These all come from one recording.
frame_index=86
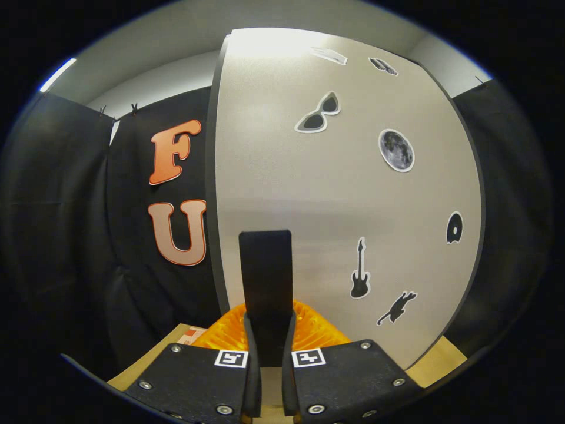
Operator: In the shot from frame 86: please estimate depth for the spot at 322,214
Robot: 143 millimeters
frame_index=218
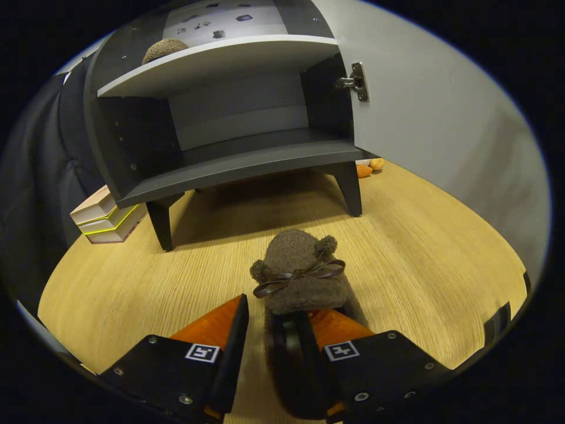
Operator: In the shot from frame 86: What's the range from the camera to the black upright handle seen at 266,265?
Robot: 110 millimeters
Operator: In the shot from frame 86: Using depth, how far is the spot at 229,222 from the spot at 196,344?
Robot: 103 millimeters
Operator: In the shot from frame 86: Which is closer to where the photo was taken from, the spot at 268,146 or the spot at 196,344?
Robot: the spot at 196,344
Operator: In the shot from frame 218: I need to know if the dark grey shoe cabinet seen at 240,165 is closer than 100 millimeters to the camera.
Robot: no
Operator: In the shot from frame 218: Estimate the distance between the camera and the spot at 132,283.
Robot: 203 millimeters
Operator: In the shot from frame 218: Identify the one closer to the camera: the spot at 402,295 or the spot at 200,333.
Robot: the spot at 200,333
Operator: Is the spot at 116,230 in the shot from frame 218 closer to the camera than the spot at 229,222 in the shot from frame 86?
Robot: no
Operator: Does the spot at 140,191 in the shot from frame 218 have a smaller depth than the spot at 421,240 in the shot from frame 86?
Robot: no
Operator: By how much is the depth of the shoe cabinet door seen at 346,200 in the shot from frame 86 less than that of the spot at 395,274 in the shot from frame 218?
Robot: 38 millimeters
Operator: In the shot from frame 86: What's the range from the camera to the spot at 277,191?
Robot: 143 millimeters
